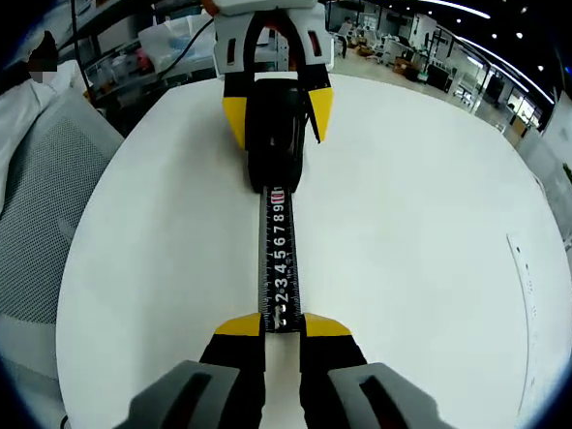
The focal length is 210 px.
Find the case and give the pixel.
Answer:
(274, 125)

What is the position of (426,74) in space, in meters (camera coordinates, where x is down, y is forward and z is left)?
(-2.972, 2.769, -2.939)

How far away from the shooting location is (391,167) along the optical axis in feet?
0.696

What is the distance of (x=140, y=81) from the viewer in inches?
26.51

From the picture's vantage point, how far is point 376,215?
0.569 ft

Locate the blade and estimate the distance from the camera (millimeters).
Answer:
(280,260), 132 millimeters

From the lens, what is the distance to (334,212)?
0.570ft

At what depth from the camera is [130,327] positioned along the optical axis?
4.30 inches

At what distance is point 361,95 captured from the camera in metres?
0.331

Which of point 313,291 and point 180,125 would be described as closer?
point 313,291

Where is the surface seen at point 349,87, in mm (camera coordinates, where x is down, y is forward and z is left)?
(-264, 352, -132)

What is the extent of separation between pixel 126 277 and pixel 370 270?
205 millimetres

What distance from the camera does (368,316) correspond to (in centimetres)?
12.5

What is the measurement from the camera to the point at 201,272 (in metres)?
0.141

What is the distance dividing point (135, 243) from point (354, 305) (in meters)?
0.193

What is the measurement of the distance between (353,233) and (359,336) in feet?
0.269

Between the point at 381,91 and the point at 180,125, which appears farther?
the point at 381,91

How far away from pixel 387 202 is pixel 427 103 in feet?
1.381

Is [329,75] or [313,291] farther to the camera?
[329,75]
